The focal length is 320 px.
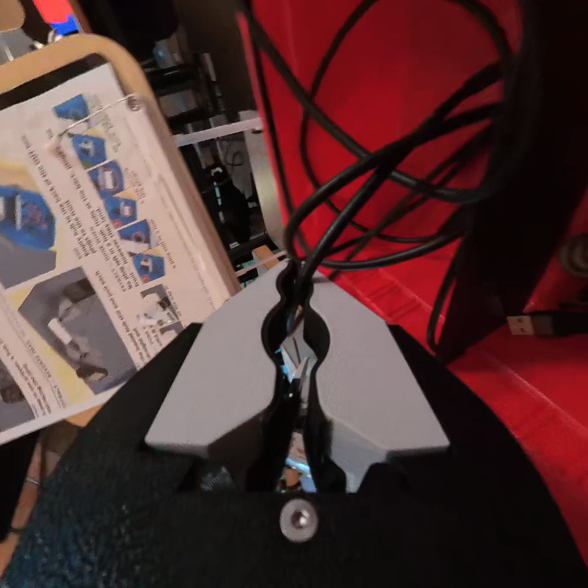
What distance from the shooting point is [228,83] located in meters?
0.46

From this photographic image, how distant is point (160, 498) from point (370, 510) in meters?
0.04

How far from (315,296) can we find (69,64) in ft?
1.08

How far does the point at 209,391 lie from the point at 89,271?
0.989 ft

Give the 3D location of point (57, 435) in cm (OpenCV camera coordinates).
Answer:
(-324.9, 196.0, 444.3)

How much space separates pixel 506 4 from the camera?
148mm

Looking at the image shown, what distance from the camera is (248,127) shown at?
359 millimetres

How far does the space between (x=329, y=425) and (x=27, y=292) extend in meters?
0.36

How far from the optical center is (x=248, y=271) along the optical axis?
3.727 ft

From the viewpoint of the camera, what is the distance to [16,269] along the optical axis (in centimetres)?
31.1

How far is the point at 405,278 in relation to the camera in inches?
9.54

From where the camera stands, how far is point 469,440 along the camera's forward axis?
0.212 ft

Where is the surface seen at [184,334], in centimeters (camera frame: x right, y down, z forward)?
(-3.1, 1.2, 9.2)

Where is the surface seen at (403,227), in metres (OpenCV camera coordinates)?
(0.086, -0.052, 0.253)

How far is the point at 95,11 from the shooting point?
1.19 metres

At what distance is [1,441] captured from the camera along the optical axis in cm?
33.8

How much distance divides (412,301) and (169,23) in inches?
79.58
